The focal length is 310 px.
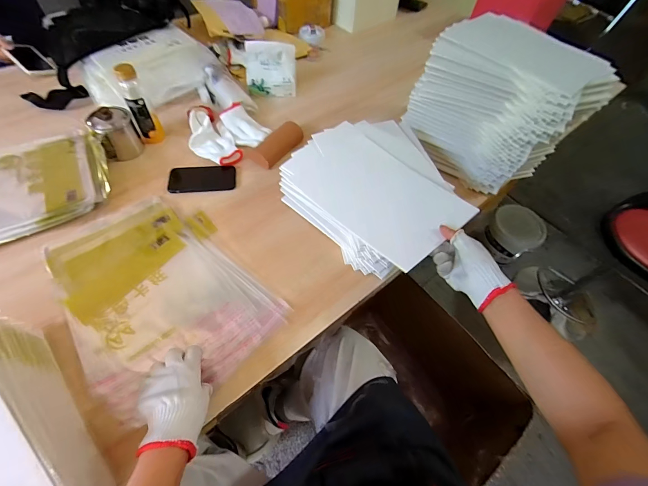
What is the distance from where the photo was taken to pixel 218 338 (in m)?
0.522

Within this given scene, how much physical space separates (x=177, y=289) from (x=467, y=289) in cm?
49.9

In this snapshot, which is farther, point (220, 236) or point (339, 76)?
point (339, 76)

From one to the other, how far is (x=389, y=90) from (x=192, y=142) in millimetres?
569

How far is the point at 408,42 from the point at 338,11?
0.958 feet

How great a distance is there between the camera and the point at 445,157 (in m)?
0.751

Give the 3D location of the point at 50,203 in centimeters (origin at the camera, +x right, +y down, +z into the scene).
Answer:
(-54.3, -7.9, 60.6)

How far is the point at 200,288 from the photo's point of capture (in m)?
0.565

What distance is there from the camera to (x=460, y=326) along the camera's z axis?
916mm

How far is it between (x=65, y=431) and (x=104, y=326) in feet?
0.560

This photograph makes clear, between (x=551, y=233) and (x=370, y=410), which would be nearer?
(x=370, y=410)

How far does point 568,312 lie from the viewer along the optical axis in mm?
1438

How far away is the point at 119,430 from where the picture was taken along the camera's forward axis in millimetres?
444

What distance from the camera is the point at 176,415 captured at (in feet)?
1.238

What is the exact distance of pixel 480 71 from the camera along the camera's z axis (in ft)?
1.964

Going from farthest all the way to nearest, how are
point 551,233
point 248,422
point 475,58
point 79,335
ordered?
point 551,233 → point 248,422 → point 475,58 → point 79,335

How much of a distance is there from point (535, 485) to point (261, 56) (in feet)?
5.433

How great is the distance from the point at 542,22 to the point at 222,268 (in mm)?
1215

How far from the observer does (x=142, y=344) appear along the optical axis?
0.503 m

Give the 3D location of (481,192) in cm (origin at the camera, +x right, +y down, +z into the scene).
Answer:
(38.6, -12.4, 75.0)

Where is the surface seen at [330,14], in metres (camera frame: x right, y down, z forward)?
(0.023, -0.840, 1.126)

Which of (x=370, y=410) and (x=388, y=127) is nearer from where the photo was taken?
(x=370, y=410)

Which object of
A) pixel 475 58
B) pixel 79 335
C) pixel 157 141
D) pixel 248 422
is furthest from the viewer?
pixel 248 422
